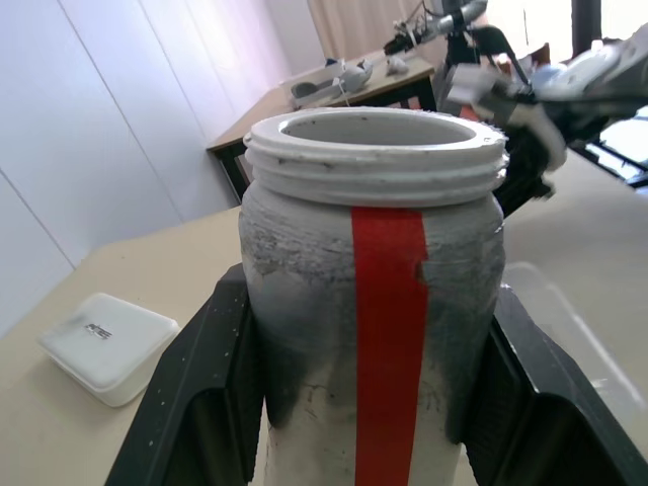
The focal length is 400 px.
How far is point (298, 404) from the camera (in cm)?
6.9
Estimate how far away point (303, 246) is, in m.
0.06
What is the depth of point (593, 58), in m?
0.30
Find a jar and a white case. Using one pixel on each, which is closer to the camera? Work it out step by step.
Jar: pixel (370, 223), depth ≈ 5.6 cm
White case: pixel (108, 344), depth ≈ 38.2 cm
Compare the depths: 5.6 < 38.2
Closer to the camera: jar
